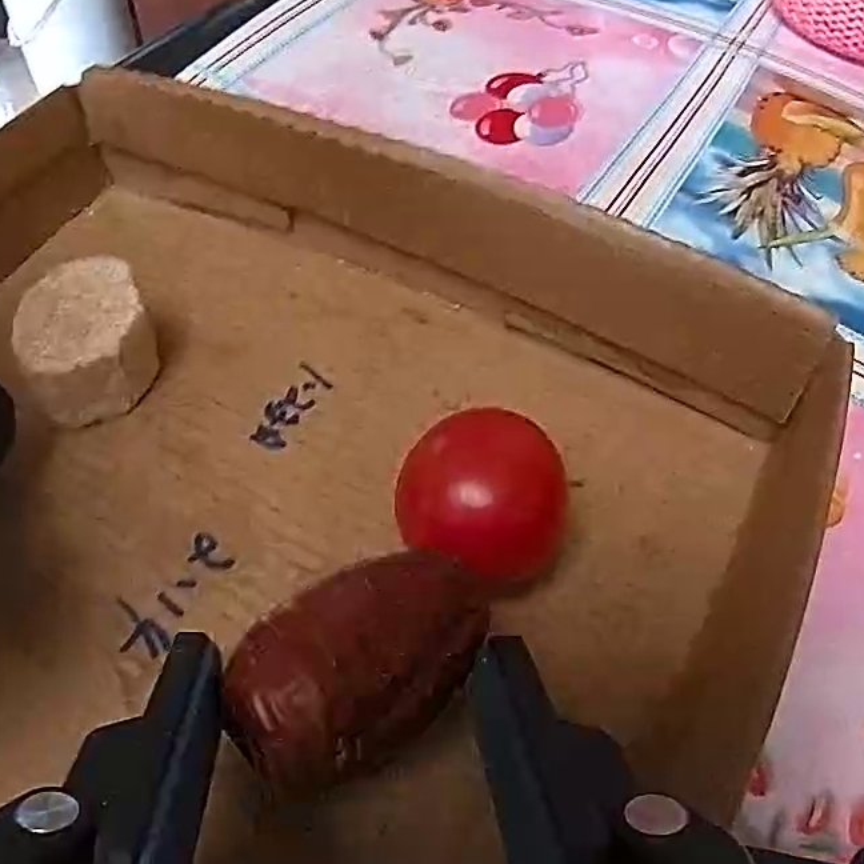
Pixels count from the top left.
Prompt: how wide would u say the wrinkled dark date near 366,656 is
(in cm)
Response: Approximately 2.8cm

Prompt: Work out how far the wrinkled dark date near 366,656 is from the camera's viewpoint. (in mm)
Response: Approximately 116mm

